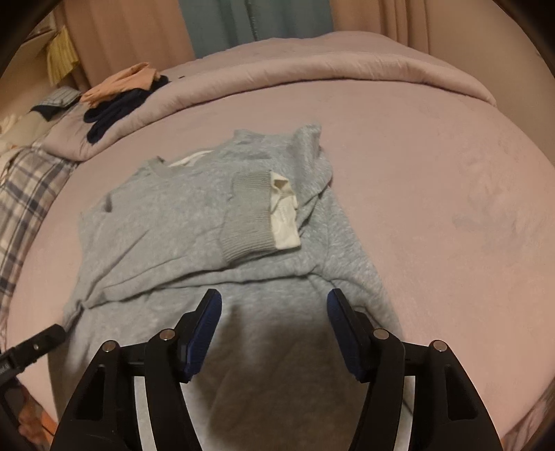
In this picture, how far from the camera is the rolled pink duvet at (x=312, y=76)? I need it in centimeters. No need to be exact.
42 cm.
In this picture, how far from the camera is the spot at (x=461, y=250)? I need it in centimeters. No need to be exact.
14 cm.
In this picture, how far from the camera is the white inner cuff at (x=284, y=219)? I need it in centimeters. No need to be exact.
17 cm.
